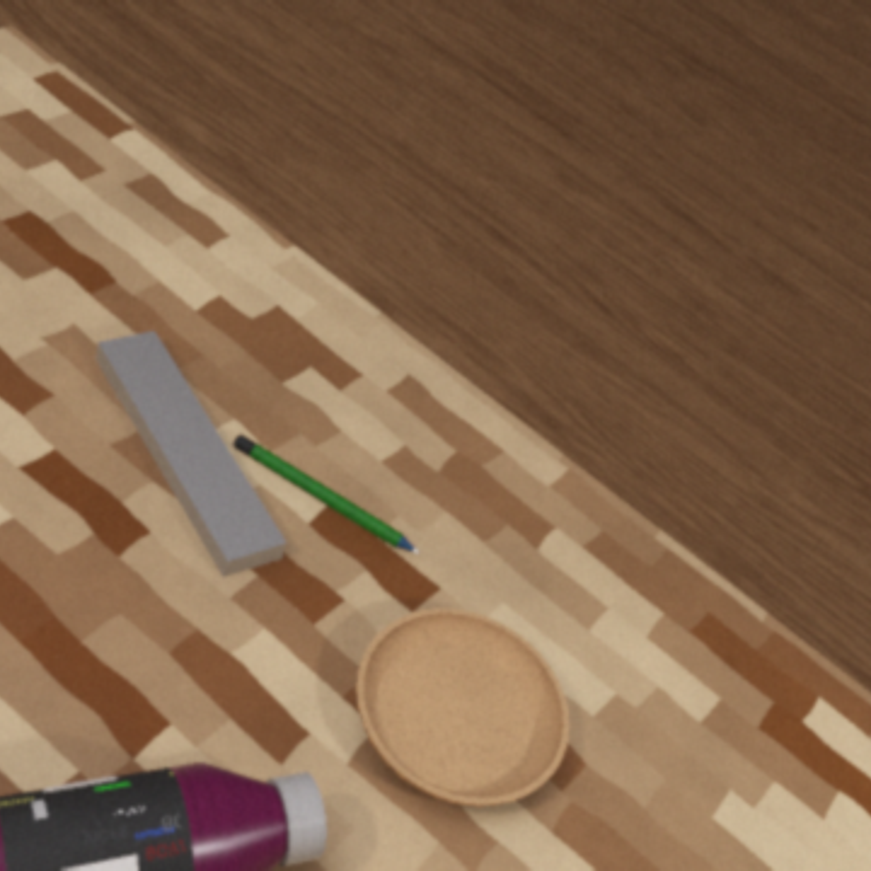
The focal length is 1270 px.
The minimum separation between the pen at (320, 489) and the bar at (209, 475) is 0.8 cm.
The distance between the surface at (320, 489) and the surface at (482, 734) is 13.5 cm.
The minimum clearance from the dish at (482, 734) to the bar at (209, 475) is 5.8 cm.
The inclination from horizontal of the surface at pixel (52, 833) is 1 deg.
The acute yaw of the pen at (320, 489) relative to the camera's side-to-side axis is 28 deg.
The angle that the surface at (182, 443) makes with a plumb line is 90 deg.
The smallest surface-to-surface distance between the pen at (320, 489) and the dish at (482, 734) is 3.9 cm.
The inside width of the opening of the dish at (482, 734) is 8.5 cm.
